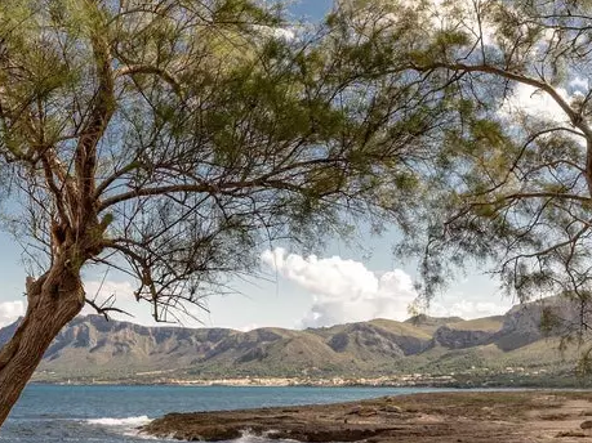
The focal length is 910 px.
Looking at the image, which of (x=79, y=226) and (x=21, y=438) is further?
(x=21, y=438)

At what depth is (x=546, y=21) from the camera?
26.8 feet

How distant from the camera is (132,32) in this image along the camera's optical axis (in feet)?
22.3

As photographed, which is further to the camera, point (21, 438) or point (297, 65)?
point (21, 438)

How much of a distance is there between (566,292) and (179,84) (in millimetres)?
4621

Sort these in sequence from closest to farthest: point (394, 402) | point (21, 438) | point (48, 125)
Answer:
point (48, 125), point (21, 438), point (394, 402)

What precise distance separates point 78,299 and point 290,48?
2550mm

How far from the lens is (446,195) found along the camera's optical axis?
8.17 metres

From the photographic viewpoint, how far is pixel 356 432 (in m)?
39.9

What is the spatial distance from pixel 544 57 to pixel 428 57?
1425mm

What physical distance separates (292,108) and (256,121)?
28cm

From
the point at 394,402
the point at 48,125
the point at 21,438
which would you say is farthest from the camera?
the point at 394,402

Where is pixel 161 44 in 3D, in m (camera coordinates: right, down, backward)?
(-1.00, -1.33, -6.82)

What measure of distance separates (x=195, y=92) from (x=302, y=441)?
3479cm

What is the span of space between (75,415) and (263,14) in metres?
69.2

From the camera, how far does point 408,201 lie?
7454 millimetres

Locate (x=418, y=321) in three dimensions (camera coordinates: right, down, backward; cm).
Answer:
(120, 97, -897)

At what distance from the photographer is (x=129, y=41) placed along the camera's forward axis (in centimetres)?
677

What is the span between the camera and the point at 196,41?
703 centimetres

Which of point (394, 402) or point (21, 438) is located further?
point (394, 402)

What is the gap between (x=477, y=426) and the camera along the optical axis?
40.0 metres

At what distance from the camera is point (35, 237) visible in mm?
7267

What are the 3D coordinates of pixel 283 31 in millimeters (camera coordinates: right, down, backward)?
(-102, -1510, -7165)
